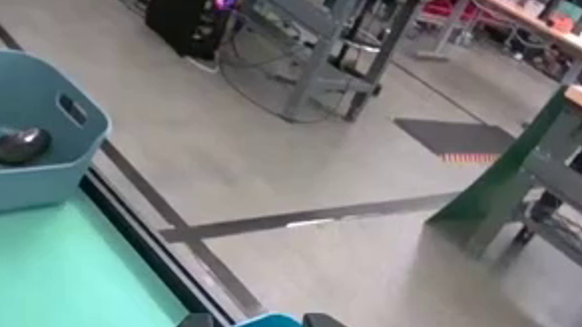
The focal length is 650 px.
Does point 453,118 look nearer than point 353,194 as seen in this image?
No

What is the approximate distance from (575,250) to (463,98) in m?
2.711

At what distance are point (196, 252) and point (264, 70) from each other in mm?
2051

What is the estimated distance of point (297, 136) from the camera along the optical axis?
10.864ft

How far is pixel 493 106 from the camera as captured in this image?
18.070ft

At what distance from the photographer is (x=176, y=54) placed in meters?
3.582

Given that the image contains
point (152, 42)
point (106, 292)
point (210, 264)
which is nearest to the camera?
point (106, 292)

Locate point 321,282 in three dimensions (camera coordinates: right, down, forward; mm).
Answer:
(102, 411, 2244)

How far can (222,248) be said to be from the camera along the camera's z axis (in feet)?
7.078

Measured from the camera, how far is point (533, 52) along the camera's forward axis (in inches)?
280.17

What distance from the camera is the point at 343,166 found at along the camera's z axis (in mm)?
3228

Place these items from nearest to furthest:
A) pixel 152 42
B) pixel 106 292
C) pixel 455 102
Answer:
pixel 106 292
pixel 152 42
pixel 455 102

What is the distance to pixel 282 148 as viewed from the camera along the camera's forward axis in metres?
3.100

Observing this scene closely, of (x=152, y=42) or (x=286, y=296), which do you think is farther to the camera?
(x=152, y=42)

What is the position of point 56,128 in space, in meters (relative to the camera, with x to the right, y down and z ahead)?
(-0.215, -0.033, 0.581)

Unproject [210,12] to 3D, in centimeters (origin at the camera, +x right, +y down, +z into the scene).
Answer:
(-45.0, -81.1, 360.8)

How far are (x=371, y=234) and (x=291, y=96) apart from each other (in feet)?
3.648

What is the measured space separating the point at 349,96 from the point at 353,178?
1021mm

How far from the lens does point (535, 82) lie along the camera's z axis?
6.785 metres

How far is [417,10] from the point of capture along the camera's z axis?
3.702 m

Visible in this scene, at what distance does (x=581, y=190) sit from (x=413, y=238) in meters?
0.660

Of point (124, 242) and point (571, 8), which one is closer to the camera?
point (124, 242)

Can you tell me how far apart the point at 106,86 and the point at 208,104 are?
0.530m
